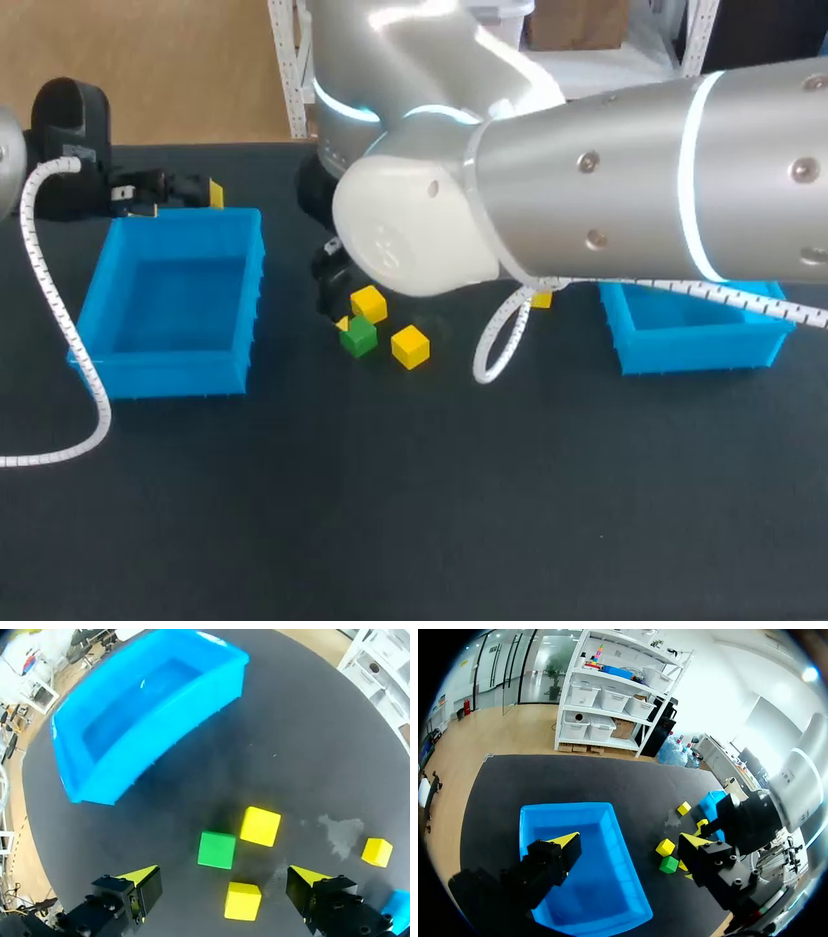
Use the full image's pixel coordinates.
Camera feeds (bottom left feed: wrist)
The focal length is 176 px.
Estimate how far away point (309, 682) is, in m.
0.20
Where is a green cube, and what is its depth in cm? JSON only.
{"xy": [217, 850], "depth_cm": 14.8}
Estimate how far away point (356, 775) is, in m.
0.18
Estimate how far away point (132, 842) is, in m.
0.18
